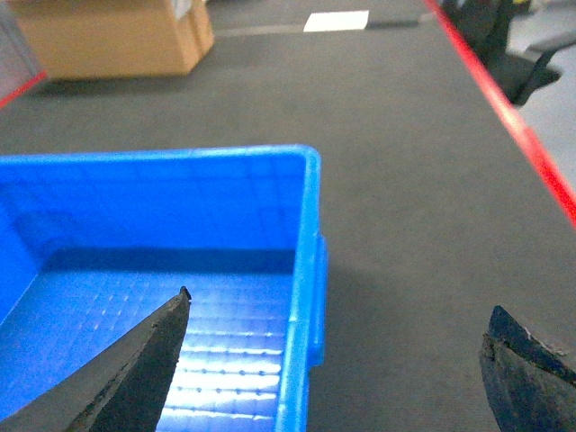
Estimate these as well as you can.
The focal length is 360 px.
point (153, 356) depth estimate (m) = 0.081
point (153, 356)–point (268, 116) distance (m) = 0.767
straight-line distance point (245, 140) to point (8, 369) (m) = 0.519
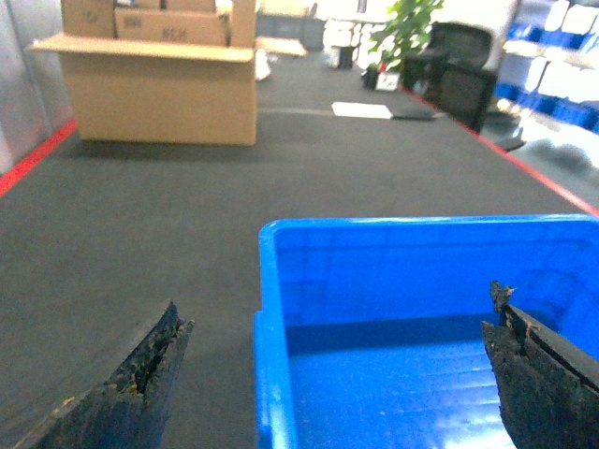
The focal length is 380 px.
point (345, 435) depth estimate (m) = 0.382
point (389, 111)–point (112, 33) distance (m) = 0.951
straight-line distance point (357, 188) to point (346, 383) (m) = 0.522
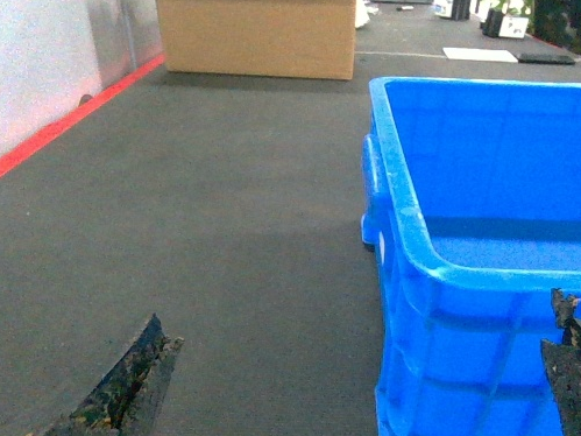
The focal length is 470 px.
point (509, 34) depth estimate (m) = 1.747
point (419, 374)–point (536, 69) distance (m) = 1.294
straight-line distance point (417, 254) to point (470, 63) (m) = 1.296
